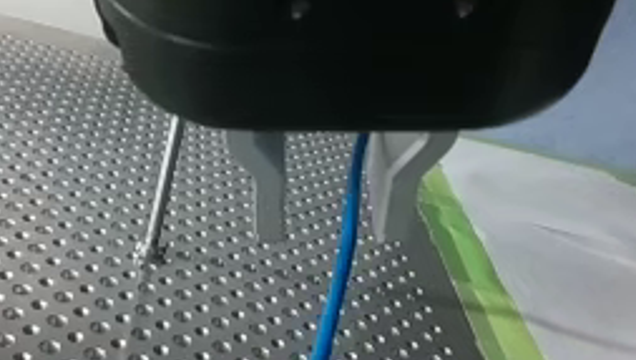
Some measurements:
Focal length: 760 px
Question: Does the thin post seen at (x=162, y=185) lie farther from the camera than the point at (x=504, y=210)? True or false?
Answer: false

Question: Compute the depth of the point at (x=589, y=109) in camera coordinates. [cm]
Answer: 104.6 centimetres

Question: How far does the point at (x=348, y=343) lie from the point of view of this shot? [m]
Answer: 0.410 metres

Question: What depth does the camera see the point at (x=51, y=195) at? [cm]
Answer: 45.9 centimetres

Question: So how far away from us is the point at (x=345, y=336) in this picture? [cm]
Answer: 42.2 centimetres

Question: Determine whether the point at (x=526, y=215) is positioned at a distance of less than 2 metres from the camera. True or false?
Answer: true

